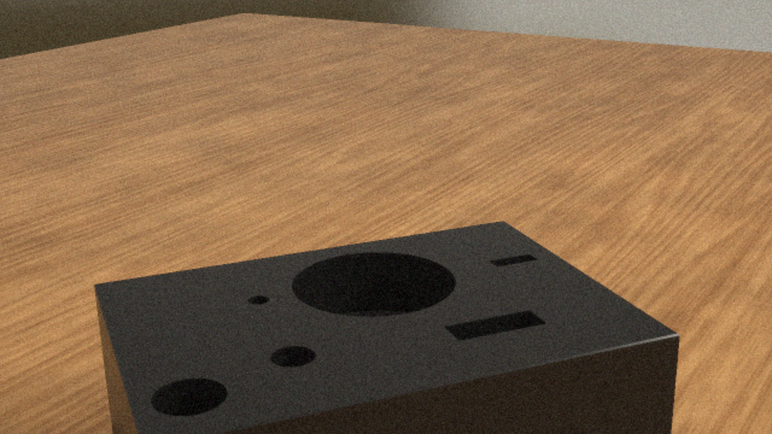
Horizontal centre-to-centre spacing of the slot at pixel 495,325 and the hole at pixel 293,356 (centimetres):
6.1 cm
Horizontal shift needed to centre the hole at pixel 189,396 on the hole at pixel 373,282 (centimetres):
8.7 cm
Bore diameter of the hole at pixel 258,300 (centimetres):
0.7 cm
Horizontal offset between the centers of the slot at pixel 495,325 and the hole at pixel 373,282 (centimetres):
4.9 cm
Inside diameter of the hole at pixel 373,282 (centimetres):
5.3 cm
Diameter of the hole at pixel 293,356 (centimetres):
1.3 cm
